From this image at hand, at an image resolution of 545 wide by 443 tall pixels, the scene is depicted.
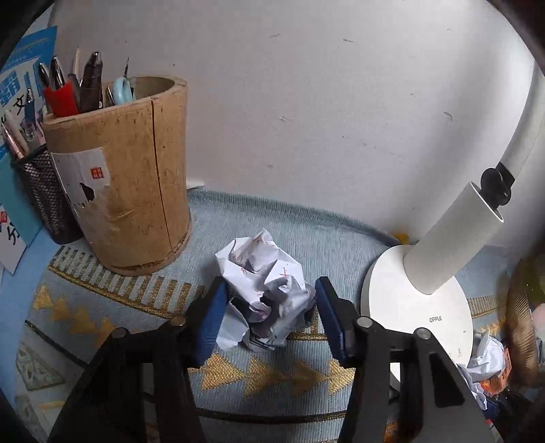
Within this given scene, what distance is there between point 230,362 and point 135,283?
0.289 ft

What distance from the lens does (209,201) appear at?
7.49 inches

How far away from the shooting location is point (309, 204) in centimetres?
19.2

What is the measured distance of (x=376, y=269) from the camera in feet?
0.52

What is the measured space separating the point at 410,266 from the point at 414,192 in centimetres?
7.2

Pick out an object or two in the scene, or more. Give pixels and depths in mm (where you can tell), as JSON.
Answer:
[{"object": "crumpled paper ball", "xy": [262, 283], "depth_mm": 114}, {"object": "basket", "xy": [517, 323]}, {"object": "wooden pen holder", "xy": [129, 184], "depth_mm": 84}]

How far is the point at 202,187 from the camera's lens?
0.19 metres

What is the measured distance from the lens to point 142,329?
0.355 feet

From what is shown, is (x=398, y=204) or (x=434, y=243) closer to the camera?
(x=434, y=243)

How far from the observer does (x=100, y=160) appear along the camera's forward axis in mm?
66

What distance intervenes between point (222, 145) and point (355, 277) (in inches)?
6.24

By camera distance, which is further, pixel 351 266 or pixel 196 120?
pixel 351 266

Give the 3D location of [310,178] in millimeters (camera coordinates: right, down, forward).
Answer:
(34, -42, 172)

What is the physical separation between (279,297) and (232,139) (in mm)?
120

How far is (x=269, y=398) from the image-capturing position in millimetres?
96

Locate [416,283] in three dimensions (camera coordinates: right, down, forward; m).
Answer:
(0.131, 0.051, 0.150)

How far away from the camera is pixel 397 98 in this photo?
0.11 metres

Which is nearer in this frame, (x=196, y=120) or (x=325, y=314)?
(x=325, y=314)
